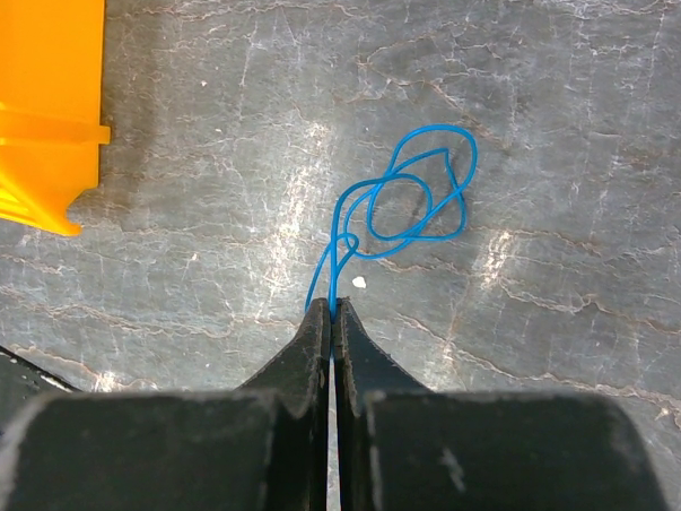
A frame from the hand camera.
How far into the scene is pixel <313, 110>, counting from the camera?
~22.5 centimeters.

For this image, determine the depth of pixel <287, 319>.
~24.8 centimeters.

Which is the closer of the two, pixel <302, 49> or pixel <81, 306>?
Pixel <302, 49>.

How much is the distance from pixel <302, 49> to pixel <677, 109>?
~17.1 centimeters.

How far do you reckon pixel <287, 319> is from pixel <398, 245>?
~7.5 centimeters.

What is the distance between the camera and pixel <677, 109>?
~18.6 centimeters.

Find the distance between pixel <175, 301> and pixel <81, 306>.
~7.2 centimeters.

